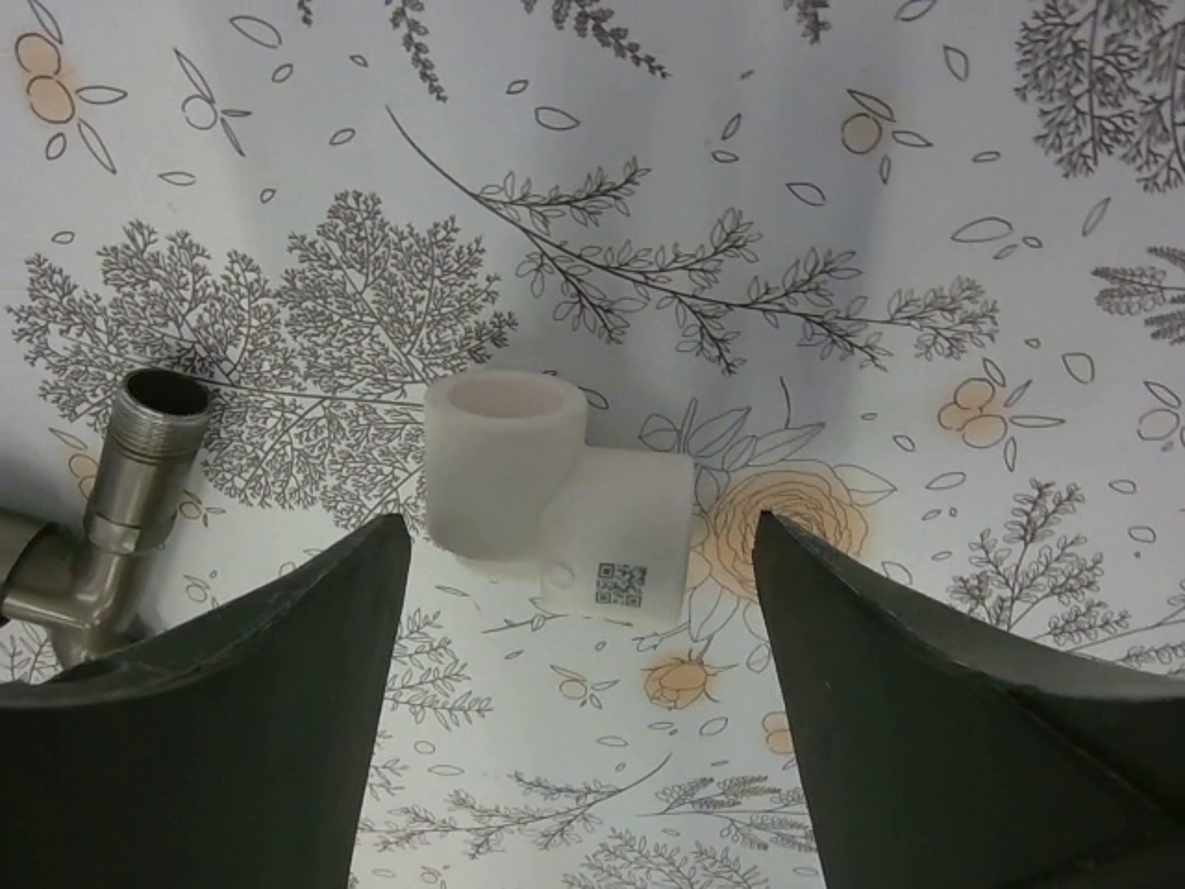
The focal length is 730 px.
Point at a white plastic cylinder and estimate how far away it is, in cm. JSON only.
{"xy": [504, 430], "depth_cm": 13.7}
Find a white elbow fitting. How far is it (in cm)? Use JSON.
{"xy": [515, 486], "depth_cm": 14.2}
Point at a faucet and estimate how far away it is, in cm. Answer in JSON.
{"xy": [67, 584], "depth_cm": 18.2}
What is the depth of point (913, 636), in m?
0.085
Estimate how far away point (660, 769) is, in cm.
22.1
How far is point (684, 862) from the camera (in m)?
0.241
